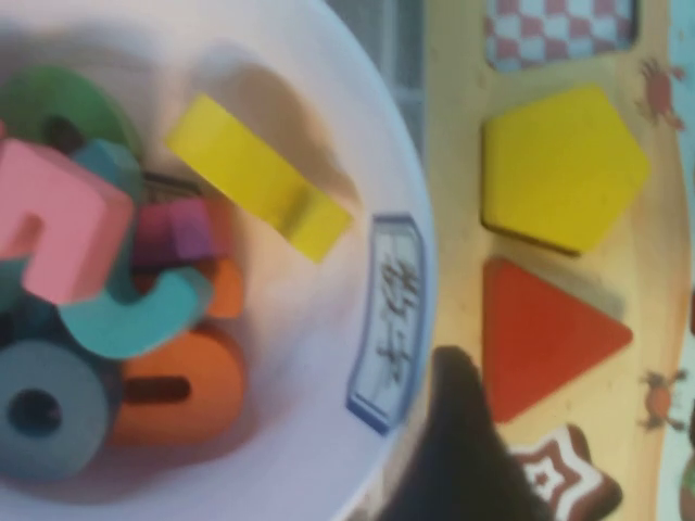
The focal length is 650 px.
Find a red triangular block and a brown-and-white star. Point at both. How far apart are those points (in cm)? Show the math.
Red triangular block: pixel (538, 337), depth ≈ 14.9 cm
Brown-and-white star: pixel (564, 482), depth ≈ 16.0 cm
Gap across the image ≈ 3.7 cm
Depth gap = 16.0 − 14.9 = 1.1 cm
Total distance = √(gap across the image² + depth gap²) = √(3.7² + 1.1²) = 3.9 cm
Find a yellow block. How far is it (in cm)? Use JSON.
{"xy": [257, 177], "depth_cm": 12.8}
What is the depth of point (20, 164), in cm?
11.6
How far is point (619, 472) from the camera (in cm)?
15.9
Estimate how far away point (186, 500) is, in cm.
13.6
